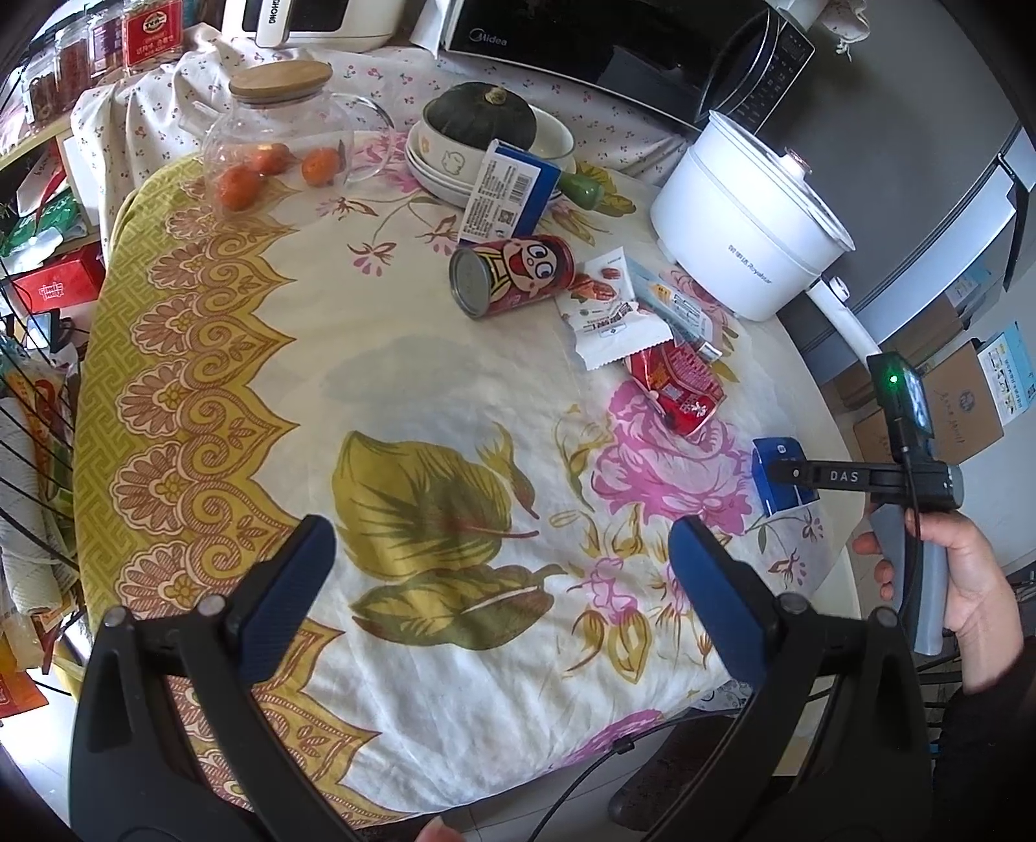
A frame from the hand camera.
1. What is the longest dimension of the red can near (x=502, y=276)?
about 95 mm
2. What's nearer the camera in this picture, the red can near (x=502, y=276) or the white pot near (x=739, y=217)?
the red can
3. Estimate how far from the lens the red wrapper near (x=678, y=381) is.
about 281 mm
